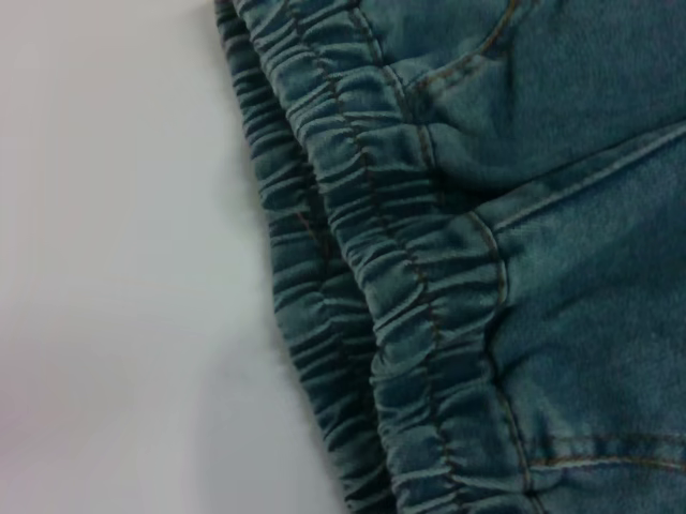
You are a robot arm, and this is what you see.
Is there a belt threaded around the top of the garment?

No, there is no belt on it.

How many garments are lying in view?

Just one.

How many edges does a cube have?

Twelve edges.

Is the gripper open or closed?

Can't tell; no gripper is visible.

the depth at the puckered waistband located at (408, 322)?

19.6 cm

